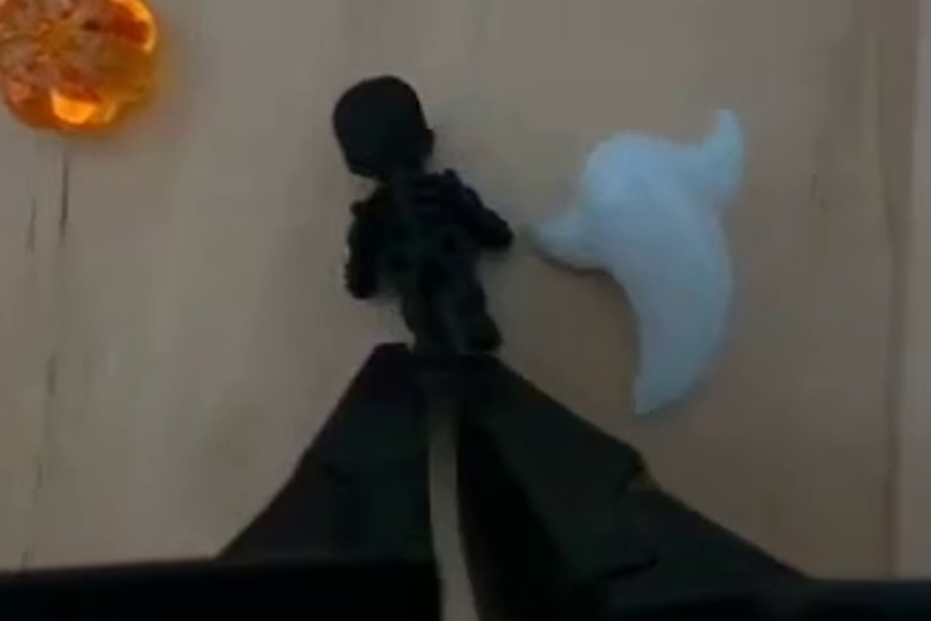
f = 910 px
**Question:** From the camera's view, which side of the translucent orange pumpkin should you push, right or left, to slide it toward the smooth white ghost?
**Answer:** Left.

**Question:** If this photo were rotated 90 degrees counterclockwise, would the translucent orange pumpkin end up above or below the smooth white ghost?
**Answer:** Below.

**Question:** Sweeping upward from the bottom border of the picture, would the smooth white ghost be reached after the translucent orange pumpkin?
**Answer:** No.

